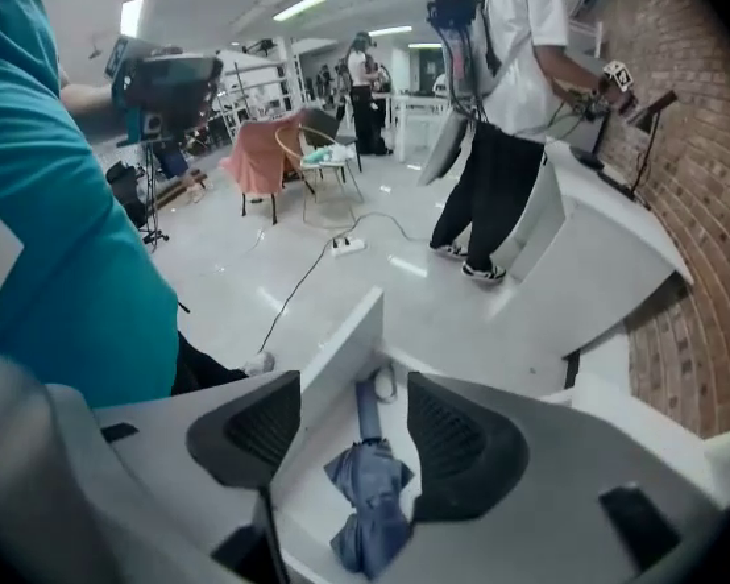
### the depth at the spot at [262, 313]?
Roughly 1137 millimetres.

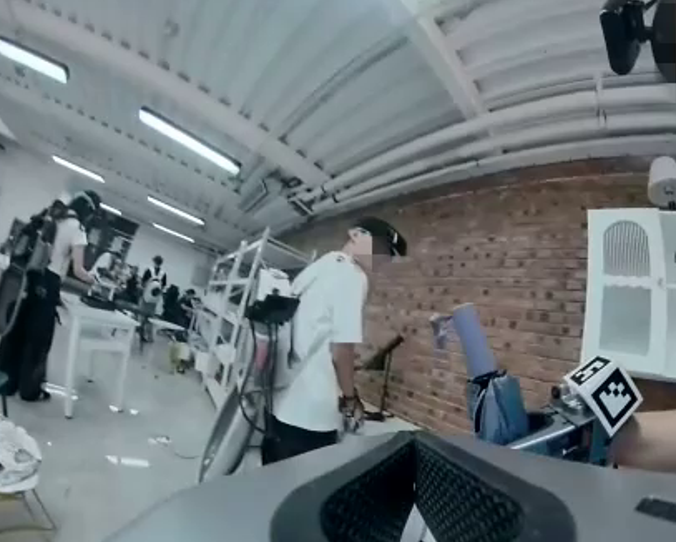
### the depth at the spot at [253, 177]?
Roughly 3716 millimetres.

